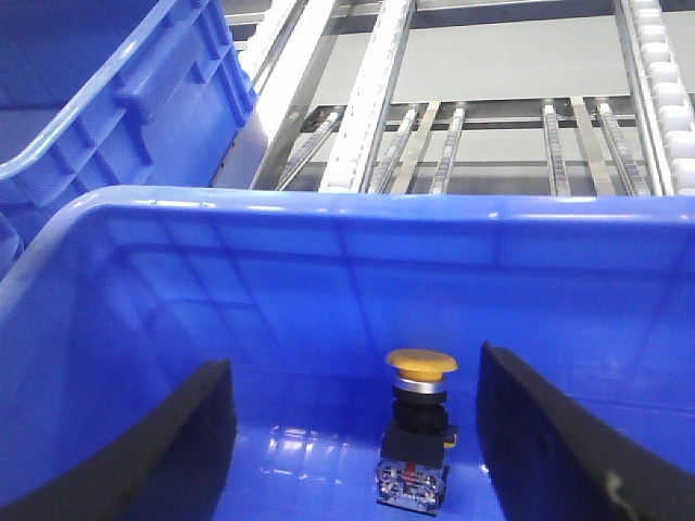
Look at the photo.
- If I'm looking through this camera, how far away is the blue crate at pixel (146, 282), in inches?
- Approx. 11.4 inches.
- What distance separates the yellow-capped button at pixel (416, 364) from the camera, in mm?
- Approx. 267 millimetres.
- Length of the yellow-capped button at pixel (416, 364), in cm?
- Approx. 3.3 centimetres.
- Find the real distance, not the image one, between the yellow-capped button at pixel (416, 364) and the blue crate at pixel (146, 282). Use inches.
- Approx. 5.9 inches.
